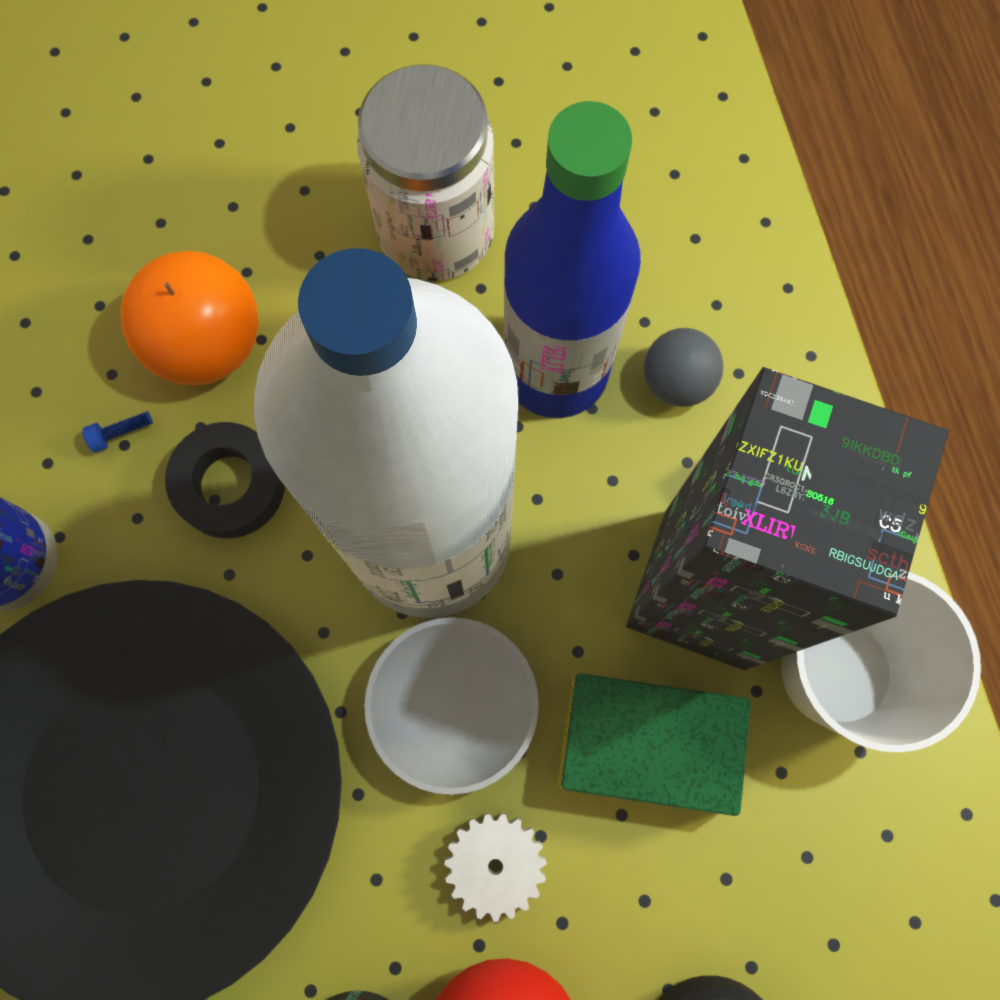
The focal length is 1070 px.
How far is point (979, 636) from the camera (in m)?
1.25
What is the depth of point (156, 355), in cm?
55.3
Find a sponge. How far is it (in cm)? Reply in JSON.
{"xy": [655, 744], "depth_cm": 51.9}
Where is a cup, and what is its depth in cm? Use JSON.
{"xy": [892, 675], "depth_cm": 55.9}
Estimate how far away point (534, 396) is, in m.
0.57
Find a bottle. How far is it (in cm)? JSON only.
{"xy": [572, 266], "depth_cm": 43.8}
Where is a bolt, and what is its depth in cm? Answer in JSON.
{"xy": [122, 427], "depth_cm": 58.6}
